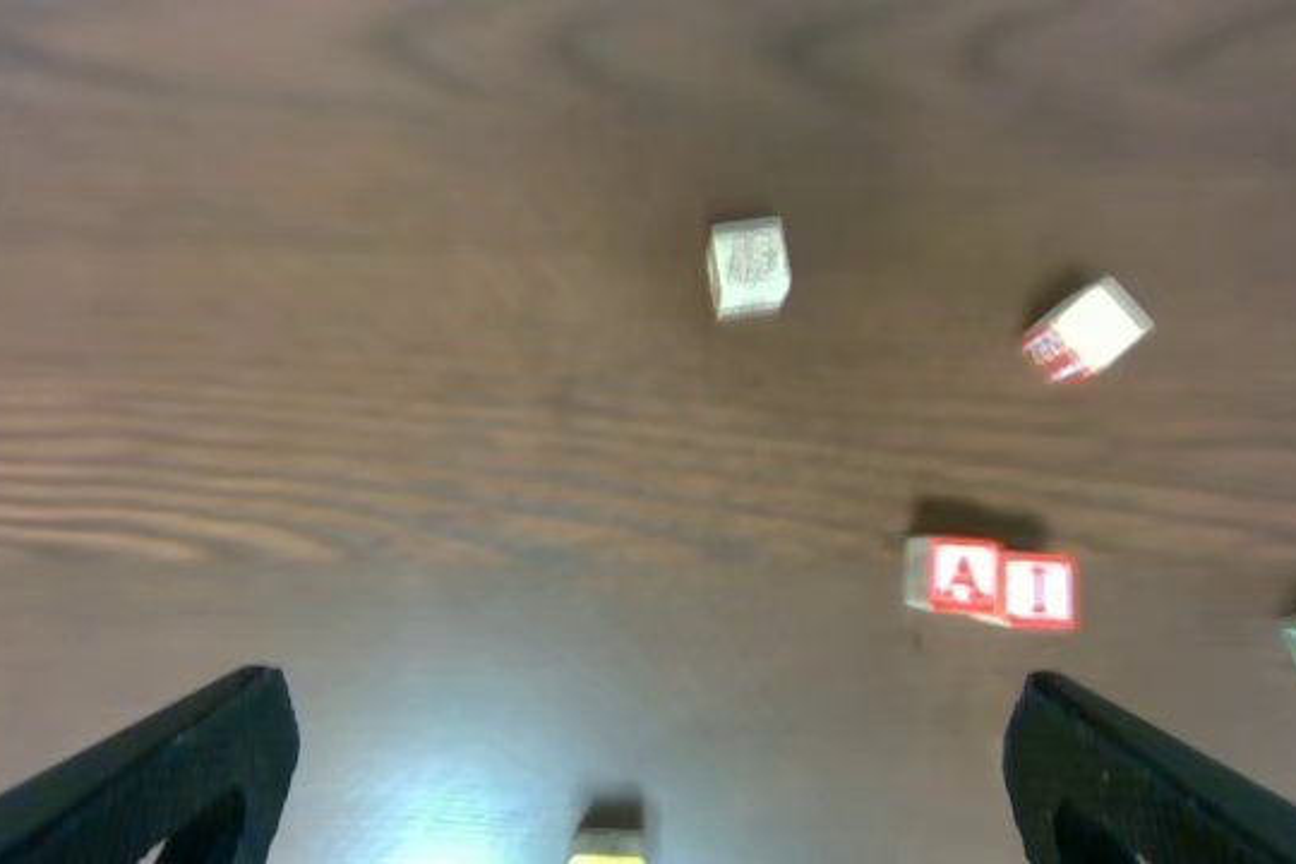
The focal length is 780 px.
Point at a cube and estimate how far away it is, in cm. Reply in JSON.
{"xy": [747, 250], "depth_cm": 33.4}
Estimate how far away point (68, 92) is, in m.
0.37
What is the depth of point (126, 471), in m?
0.35
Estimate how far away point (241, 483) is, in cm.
34.9
